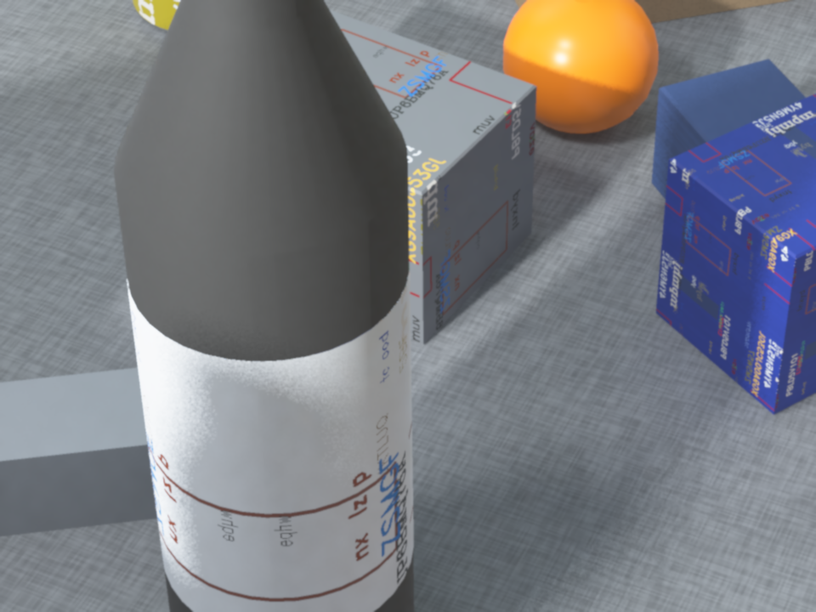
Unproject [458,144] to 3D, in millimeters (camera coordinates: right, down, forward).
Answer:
(18, -56, 757)

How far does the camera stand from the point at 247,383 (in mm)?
563

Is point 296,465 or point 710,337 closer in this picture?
point 296,465

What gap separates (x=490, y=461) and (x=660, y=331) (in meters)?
0.091

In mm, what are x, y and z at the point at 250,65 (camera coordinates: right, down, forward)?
(-38, -57, 519)

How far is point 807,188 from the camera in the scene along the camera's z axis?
73.3 cm

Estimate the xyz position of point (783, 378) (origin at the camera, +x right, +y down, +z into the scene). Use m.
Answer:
(0.128, 0.025, 0.744)

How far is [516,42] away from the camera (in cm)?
85.2

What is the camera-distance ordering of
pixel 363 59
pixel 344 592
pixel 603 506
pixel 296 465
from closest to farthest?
1. pixel 296 465
2. pixel 344 592
3. pixel 603 506
4. pixel 363 59

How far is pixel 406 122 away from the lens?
2.516 feet

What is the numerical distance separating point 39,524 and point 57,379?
48 mm

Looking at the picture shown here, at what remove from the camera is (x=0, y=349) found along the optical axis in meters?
0.784

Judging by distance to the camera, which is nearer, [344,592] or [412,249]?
[344,592]

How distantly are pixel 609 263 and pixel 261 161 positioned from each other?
312 mm

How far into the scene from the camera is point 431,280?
0.768m

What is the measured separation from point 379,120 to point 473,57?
14.81 inches

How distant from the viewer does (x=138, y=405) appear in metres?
0.712

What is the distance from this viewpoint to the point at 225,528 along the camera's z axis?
1.976 ft

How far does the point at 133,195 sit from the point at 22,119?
358 millimetres

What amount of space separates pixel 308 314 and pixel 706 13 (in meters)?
0.438

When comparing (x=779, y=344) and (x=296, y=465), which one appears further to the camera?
(x=779, y=344)

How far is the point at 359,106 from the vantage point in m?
0.539

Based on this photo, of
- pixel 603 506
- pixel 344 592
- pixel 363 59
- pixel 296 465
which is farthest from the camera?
pixel 363 59
